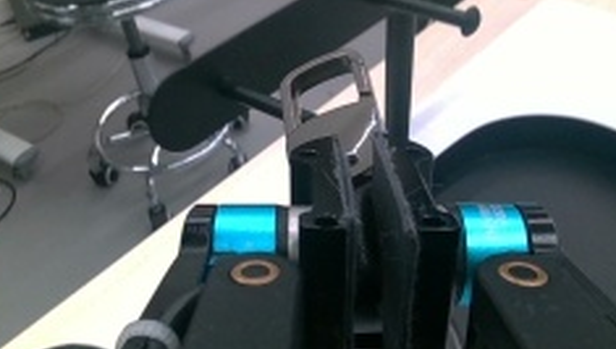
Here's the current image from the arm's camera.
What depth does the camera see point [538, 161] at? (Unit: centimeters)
approximately 38.4cm
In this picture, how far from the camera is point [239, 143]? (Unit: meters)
approximately 1.392m
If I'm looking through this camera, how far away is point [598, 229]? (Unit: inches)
approximately 13.4in
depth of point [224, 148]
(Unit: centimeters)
approximately 139.9cm
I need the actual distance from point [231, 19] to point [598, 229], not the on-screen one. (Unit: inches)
approximately 67.1in
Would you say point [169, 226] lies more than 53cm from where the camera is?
no
